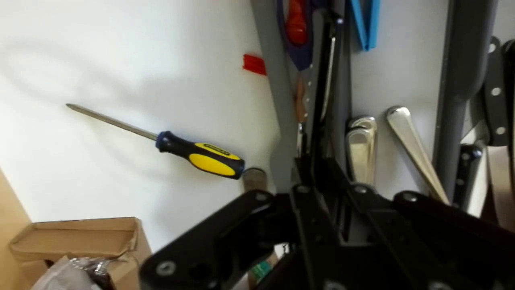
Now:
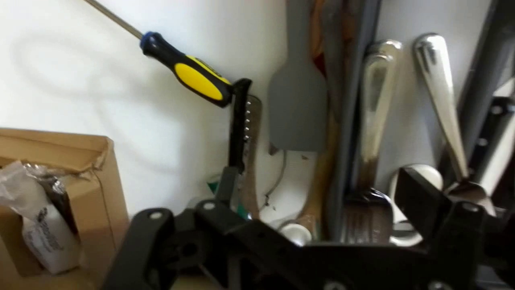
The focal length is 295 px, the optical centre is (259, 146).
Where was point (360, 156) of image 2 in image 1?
hidden
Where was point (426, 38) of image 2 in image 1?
[393, 109]
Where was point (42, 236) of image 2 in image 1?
out of view
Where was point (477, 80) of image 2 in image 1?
[444, 135]
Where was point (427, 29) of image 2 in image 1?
[393, 103]
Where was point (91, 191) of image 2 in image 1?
[131, 270]
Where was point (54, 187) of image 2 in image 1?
[97, 270]
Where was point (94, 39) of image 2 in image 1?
[116, 144]
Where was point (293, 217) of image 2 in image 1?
hidden
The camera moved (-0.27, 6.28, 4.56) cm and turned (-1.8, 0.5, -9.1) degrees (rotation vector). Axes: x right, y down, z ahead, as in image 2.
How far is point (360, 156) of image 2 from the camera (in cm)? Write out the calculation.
In image 1: hidden, so can't triangulate
Depth by eye ≈ 27.4 cm
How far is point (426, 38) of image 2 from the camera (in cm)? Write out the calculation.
In image 1: (393, 109)
Lens distortion: small
With the camera's turn undone = (393, 109) rotated by (1.8, -0.5, 9.1) degrees = (395, 121)
Disparity in y = 121 - 38 = 83 px
Pixels from centre = 121 - 146 = -25 px
Depth = (focal length · move down - pixels from centre · move ahead) / disparity = (295 · 6.28 - (-25) · 4.56) / 83 = (1852.6 - (-114)) / 83 = 1966.6 / 83 = 23.7 cm
